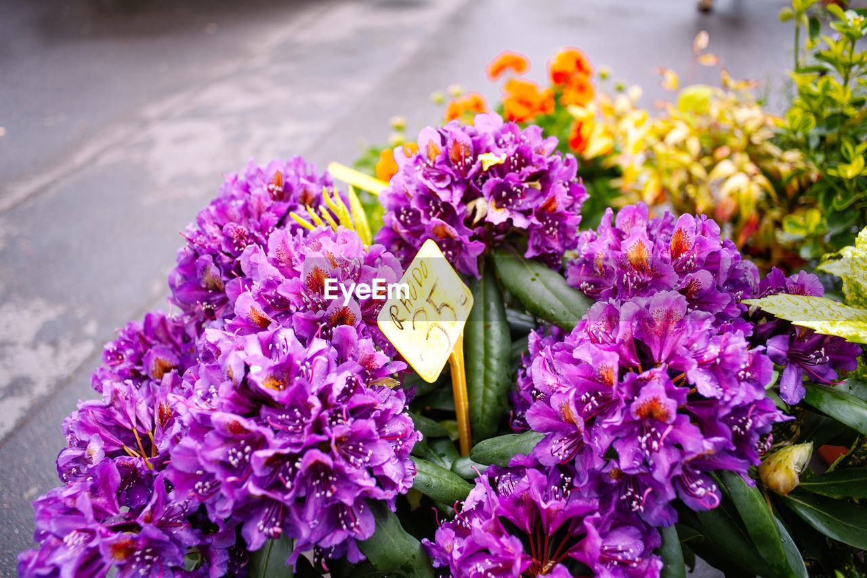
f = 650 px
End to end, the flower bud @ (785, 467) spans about 33 millimeters.
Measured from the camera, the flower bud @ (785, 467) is 334 millimeters away.
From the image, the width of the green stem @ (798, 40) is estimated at 4 millimeters.
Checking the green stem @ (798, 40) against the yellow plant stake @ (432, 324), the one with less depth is the yellow plant stake.
